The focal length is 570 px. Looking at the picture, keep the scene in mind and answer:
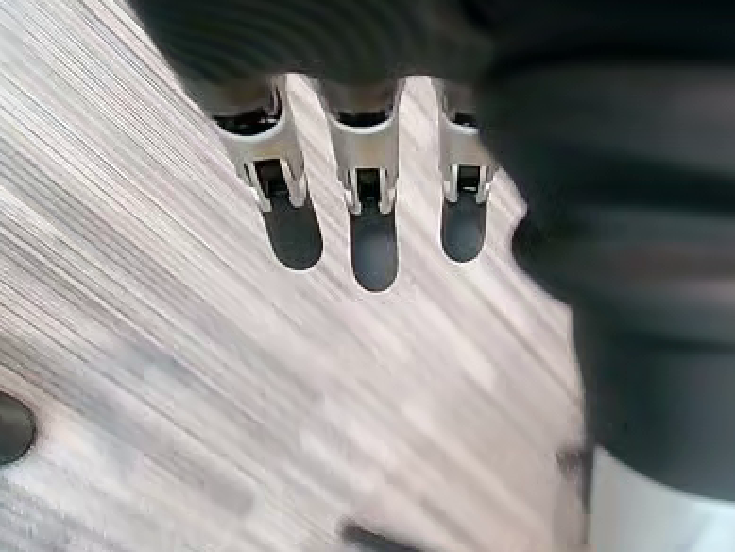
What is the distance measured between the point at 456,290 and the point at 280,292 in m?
0.261

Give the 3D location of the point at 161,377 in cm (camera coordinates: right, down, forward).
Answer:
(-20.1, 10.0, 56.5)

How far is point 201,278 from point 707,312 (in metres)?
0.586

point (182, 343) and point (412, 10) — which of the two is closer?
point (412, 10)

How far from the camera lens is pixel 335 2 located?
0.222 feet

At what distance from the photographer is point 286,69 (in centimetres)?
8.3

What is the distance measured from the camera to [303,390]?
644 mm

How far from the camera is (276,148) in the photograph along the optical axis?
13.7cm

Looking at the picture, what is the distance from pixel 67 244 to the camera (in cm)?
54.3

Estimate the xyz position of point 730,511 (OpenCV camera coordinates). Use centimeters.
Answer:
(4.2, 2.7, 6.1)

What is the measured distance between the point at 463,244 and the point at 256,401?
18.87 inches

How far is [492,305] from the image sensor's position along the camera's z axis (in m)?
0.823

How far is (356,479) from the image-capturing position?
0.661 meters

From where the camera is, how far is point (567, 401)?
88.9 centimetres

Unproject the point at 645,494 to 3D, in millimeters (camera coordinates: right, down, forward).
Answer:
(34, 27, 66)

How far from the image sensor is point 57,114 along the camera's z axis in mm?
558

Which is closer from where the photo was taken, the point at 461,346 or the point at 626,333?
the point at 626,333

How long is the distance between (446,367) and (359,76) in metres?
0.706

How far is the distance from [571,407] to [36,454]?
0.733 m

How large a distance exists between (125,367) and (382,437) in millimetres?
305

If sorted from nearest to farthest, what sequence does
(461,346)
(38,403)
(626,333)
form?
1. (626,333)
2. (38,403)
3. (461,346)

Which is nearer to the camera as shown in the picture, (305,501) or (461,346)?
(305,501)

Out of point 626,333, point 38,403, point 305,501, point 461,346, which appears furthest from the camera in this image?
point 461,346
